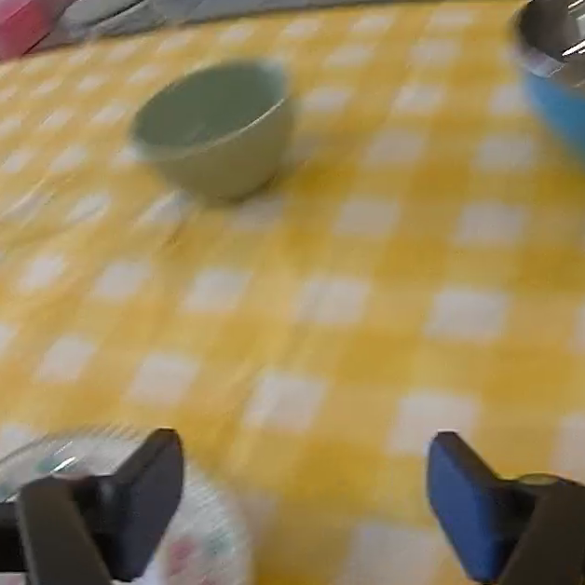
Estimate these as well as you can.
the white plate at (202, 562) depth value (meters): 0.23
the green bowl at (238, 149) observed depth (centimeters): 35
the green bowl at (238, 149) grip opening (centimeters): 9
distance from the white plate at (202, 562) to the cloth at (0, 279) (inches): 10
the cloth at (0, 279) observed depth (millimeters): 410
